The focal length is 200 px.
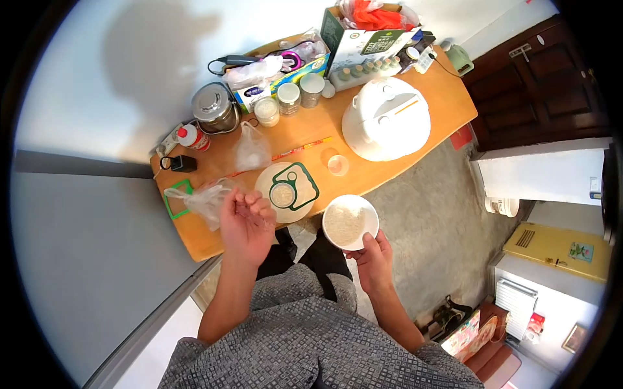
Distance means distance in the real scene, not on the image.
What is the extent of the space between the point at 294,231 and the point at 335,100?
3.095 ft

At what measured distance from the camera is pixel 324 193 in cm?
76.6

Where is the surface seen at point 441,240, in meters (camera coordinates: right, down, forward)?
(1.168, 0.413, 1.547)

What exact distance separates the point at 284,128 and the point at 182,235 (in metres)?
0.61

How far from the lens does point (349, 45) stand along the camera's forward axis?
0.51m

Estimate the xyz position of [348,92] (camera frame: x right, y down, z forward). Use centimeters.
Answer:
(13.7, -42.6, 73.6)

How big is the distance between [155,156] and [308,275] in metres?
0.79

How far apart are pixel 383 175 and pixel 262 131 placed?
0.52m

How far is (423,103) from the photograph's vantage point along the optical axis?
0.53 m

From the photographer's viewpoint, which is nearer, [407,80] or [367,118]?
[367,118]

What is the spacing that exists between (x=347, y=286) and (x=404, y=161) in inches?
23.01

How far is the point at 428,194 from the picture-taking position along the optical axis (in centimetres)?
152.2

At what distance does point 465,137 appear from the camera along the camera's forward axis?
5.245ft

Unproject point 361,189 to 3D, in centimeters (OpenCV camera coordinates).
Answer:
(18.7, -2.6, 79.2)

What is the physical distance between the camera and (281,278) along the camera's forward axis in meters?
0.52

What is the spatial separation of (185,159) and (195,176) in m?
0.14

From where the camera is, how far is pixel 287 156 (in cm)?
72.8

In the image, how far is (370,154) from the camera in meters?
0.63

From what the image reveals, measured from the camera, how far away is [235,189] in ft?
2.27

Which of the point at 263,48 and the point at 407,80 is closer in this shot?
the point at 263,48
